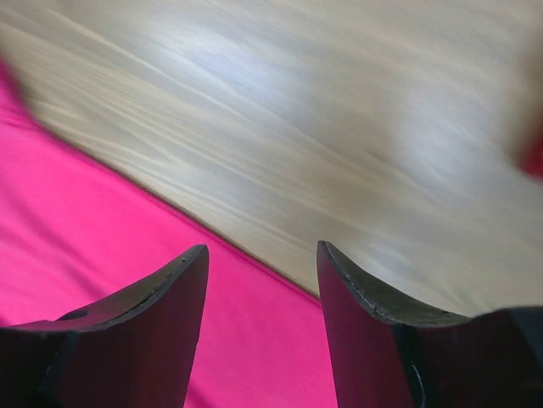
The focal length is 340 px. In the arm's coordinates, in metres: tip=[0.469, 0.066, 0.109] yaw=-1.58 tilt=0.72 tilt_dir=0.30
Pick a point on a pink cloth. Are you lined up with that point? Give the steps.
Pink cloth: at (83, 233)
Going straight down, the gripper lands at: (295, 213)
Gap right in the image ≈ -0.175 m
Gap up in the image ≈ -0.023 m
Image right, in the arm's axes = (cos(yaw), sin(yaw)) = (cos(-1.58), sin(-1.58)) = (-0.009, -1.000)
Image up, in the arm's axes = (-sin(yaw), cos(yaw)) = (1.000, -0.009)
Move = gap right · image right + gap up · image up = -0.175 · (-0.009, -1.000) + (-0.023) · (1.000, -0.009) = (-0.021, 0.175) m
New position = tip + move = (0.469, 0.066) + (-0.021, 0.175) = (0.448, 0.241) m
Distance to move = √((-0.021)² + 0.175²) = 0.176 m
Lined up (within 0.02 m)? 0.176 ≥ 0.02, so no
